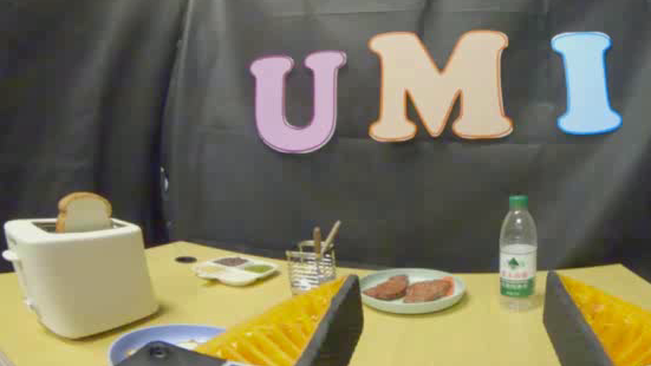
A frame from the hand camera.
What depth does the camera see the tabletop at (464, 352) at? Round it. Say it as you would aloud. forty-seven centimetres
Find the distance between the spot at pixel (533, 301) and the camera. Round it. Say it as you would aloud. fifty-eight centimetres
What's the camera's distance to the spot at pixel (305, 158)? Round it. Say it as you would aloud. one hundred ten centimetres
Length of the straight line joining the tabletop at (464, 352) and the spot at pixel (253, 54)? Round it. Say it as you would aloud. one hundred seven centimetres
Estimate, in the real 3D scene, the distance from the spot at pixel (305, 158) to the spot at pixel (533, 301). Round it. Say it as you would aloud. seventy-three centimetres
